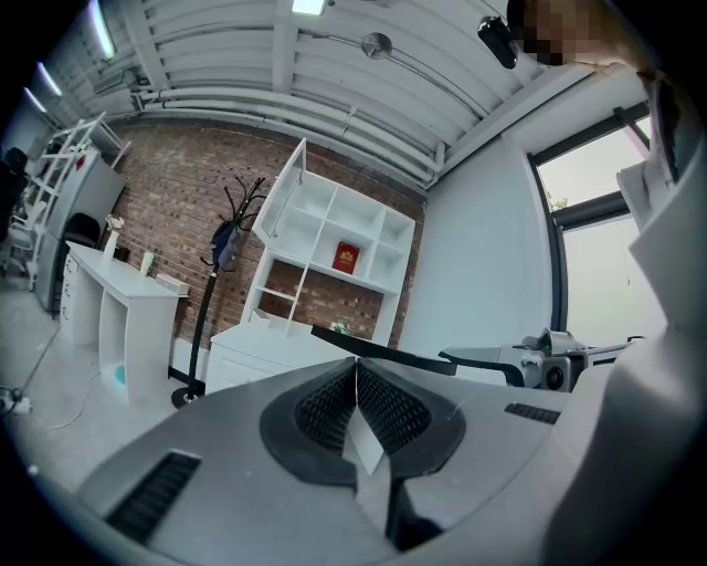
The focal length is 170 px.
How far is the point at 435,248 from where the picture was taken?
1.57 metres

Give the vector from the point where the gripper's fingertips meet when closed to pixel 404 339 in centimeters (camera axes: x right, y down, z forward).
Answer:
(49.3, 53.7, 145.3)

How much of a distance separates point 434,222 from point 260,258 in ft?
5.90

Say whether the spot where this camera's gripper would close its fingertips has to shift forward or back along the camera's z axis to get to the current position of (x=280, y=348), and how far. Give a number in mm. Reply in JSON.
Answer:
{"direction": "forward", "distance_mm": 687}

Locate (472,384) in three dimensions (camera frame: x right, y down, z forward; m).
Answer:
(0.061, 0.053, 0.067)

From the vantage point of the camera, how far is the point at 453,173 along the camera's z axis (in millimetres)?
1581

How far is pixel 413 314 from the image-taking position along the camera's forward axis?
62.11 inches

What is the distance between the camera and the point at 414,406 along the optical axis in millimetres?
61

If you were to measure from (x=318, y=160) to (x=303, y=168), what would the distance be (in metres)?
0.64

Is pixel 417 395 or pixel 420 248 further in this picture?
pixel 420 248

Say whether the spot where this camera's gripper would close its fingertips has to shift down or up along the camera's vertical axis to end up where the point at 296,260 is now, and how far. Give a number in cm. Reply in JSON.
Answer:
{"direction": "up", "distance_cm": 18.9}

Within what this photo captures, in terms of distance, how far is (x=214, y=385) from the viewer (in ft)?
1.83

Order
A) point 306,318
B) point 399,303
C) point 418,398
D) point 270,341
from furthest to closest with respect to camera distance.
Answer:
point 399,303, point 306,318, point 270,341, point 418,398

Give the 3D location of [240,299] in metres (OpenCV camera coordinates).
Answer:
(-0.938, 0.153, 1.216)

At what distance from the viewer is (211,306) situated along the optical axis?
113.2 cm

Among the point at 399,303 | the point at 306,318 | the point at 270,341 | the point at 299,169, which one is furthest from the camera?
the point at 399,303

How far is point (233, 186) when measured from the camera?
124.9 cm

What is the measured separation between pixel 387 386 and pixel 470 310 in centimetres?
128.3

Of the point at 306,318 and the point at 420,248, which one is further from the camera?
the point at 420,248

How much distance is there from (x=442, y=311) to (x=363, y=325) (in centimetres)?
70.4

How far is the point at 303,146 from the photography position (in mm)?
869

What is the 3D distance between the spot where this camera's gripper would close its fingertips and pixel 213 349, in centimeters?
82.2

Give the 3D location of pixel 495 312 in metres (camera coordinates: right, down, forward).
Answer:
(0.907, 0.205, 0.875)

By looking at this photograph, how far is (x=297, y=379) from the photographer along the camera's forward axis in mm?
77

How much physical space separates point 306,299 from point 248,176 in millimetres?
1321

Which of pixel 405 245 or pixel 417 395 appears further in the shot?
pixel 405 245

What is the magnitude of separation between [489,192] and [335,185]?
1318 mm
